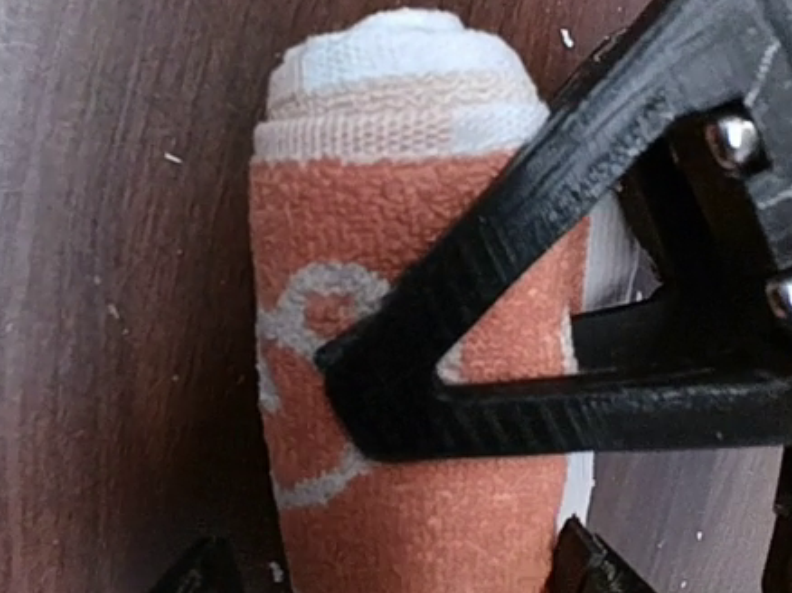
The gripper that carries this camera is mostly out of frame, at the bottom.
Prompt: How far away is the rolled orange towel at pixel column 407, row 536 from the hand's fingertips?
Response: Distance is 17 millimetres.

